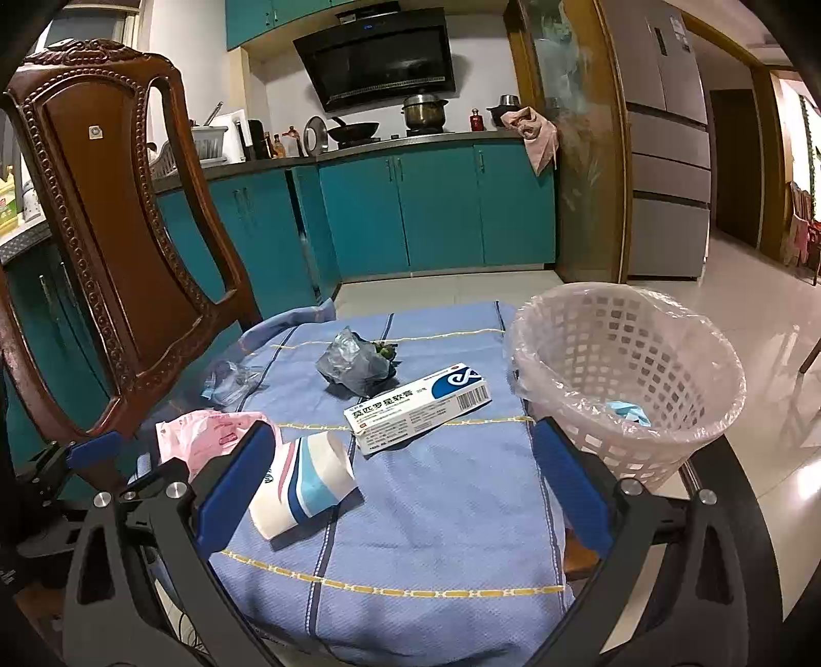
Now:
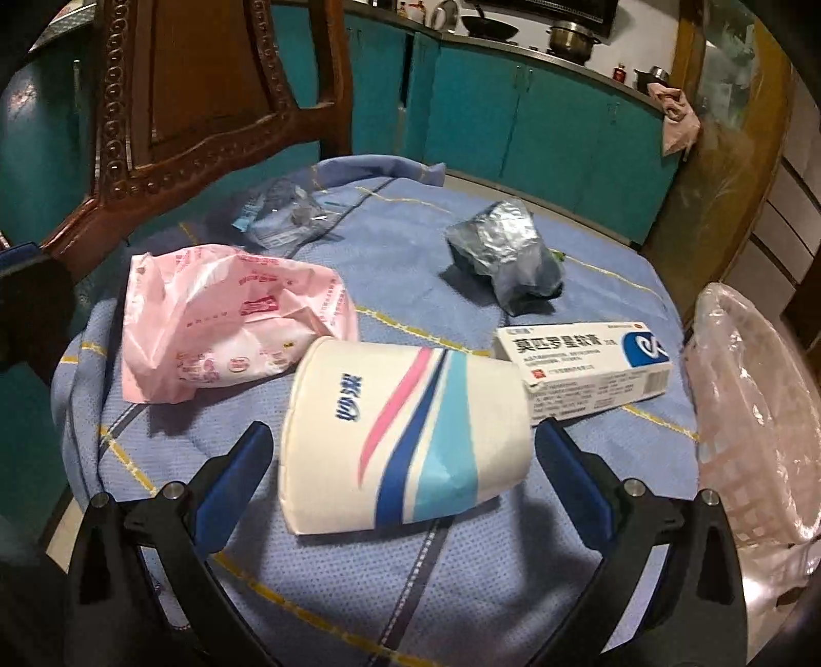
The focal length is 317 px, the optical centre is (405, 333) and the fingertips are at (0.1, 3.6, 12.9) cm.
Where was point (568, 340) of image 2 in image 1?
[387, 401]
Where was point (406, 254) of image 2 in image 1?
[306, 383]
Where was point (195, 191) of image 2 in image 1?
[173, 382]
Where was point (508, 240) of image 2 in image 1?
[344, 359]
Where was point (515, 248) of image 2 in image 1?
[349, 361]
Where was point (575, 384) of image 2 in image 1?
[389, 423]
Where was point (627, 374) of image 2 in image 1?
[434, 404]
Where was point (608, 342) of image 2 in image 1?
[420, 391]
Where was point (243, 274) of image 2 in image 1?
[215, 424]
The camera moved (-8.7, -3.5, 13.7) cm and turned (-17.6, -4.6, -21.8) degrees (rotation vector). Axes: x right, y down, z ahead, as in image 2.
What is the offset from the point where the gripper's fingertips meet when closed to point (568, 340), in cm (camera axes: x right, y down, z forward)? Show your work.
Same point in image 1: (387, 401)
Lens distortion: too large to triangulate
Depth ~ 15.5 cm
Right of the camera ~ 8.8 cm
Down from the camera ~ 0.4 cm
Offset = (right, down, depth) - fingertips = (8.8, 0.4, 15.5) - (0.1, 3.6, 12.9) = (8.7, -3.2, 2.6) cm
Would the fingertips close on that exact spot? no
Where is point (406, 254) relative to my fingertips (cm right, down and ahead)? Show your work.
Same point in image 1: (306, 383)
Lens distortion: too large to triangulate
Depth ~ 23.9 cm
Right of the camera = (x - centre x) * depth / focal length = (406 - 405) * 23.9 / 317 = 0.1 cm
Down from the camera = (y - centre y) * depth / focal length = (254 - 333) * 23.9 / 317 = -6.0 cm
Offset = (right, down, depth) - fingertips = (0.1, -6.0, 23.9) - (0.1, 3.6, 12.9) = (0.0, -9.6, 11.0) cm
Would the fingertips close on that exact spot? no
